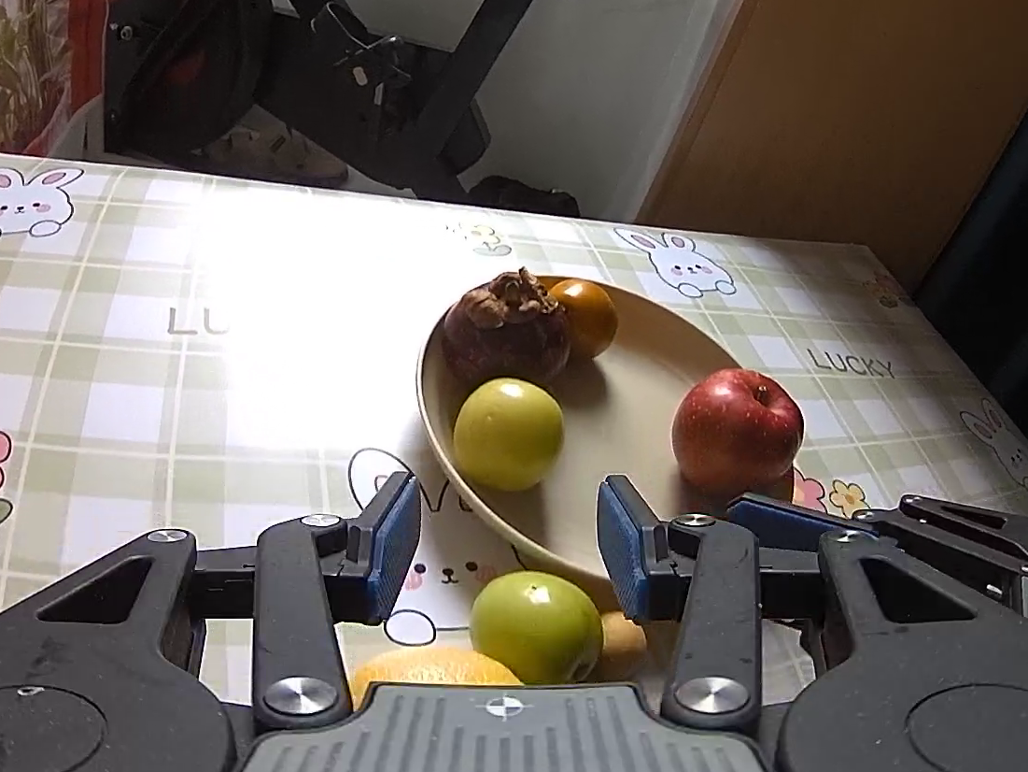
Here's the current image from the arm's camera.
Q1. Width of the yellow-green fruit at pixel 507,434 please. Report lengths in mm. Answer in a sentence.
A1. The span of the yellow-green fruit at pixel 507,434 from edge to edge is 45 mm.

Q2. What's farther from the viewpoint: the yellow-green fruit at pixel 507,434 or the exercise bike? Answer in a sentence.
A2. Of the pair the yellow-green fruit at pixel 507,434 and the exercise bike, the one farther out is the exercise bike.

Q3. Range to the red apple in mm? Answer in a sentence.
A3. The camera is separated from the red apple by 297 mm.

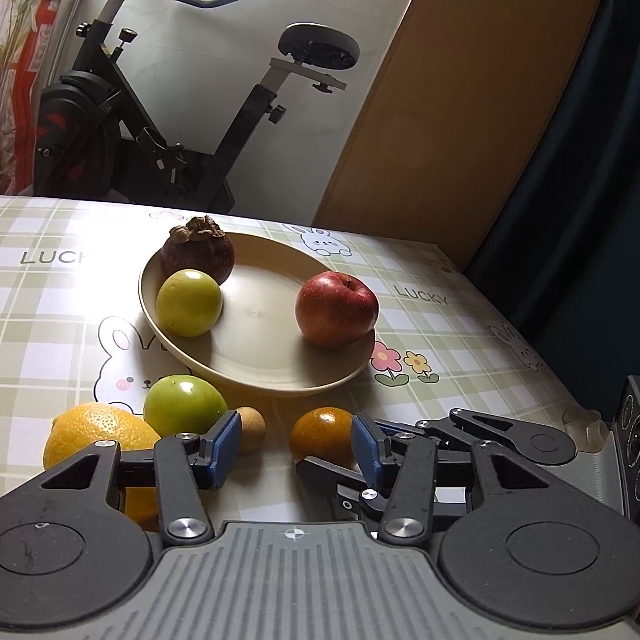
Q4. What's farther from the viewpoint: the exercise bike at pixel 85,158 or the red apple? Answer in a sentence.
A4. Of the pair the exercise bike at pixel 85,158 and the red apple, the one farther out is the exercise bike.

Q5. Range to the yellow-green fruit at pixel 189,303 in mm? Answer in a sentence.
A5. The camera is separated from the yellow-green fruit at pixel 189,303 by 238 mm.

